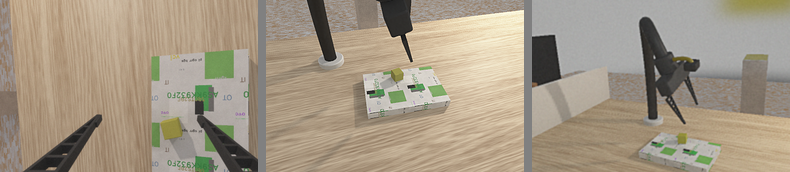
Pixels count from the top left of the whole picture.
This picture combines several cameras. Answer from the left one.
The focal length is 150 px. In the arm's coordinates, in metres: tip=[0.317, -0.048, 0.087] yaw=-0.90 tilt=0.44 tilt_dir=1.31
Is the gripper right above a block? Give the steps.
Block: pixel (171, 128)
Where the gripper would land: (165, 110)
Error right in the image ≈ 0.015 m
Error up in the image ≈ -0.027 m
Image right, in the arm's axes = (cos(yaw), sin(yaw)) = (cos(-0.90), sin(-0.90)) = (0.622, -0.783)
Image up, in the arm's axes = (-sin(yaw), cos(yaw)) = (0.783, 0.622)
Move = error right × image right + error up × image up = 0.015 × (0.622, -0.783) + (-0.027) × (0.783, 0.622) = (-0.012, -0.029) m
Goal = tip + move = (0.317, -0.048) + (-0.012, -0.029) = (0.305, -0.077) m
Distance to move = √((-0.012)² + (-0.029)²) = 0.031 m
Lined up (within 0.02 m)? 0.031 ≥ 0.02, so no
